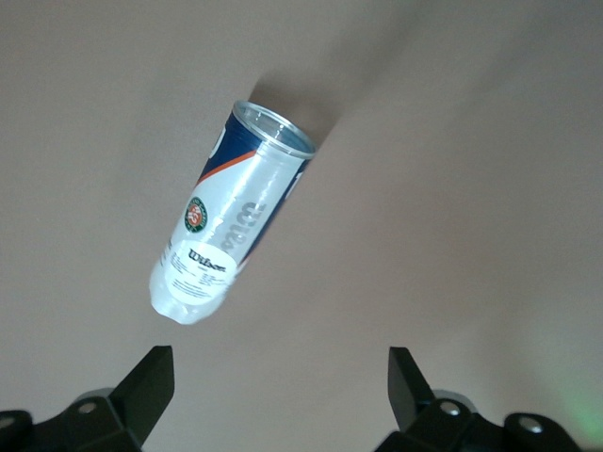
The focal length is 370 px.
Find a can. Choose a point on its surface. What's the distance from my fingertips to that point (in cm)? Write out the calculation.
Where the fingertips would meet: pixel (281, 368), depth ≈ 16.4 cm
Can: pixel (260, 154), depth ≈ 26.7 cm
Ahead = object depth - fingertip depth = 26.7 - 16.4 = 10.3 cm
Right of the fingertips ≈ -2.2 cm
Down from the fingertips ≈ -11.7 cm
Straight-line distance = √(ahead² + right² + down²) = √(10.3² + (-2.2)² + (-11.7)²) = 15.7 cm
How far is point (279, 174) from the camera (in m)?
0.278
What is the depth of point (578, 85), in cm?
30.0
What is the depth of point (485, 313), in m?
0.412
